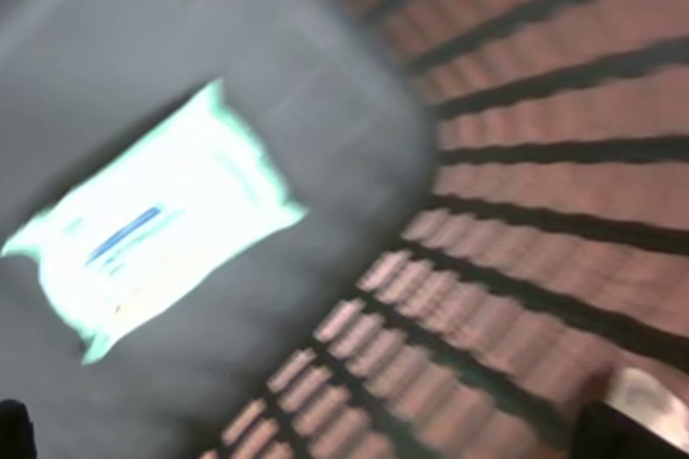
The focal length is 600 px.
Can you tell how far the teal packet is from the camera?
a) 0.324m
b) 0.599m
a) 0.324m
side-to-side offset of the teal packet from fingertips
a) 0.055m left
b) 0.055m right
a) 0.055m left
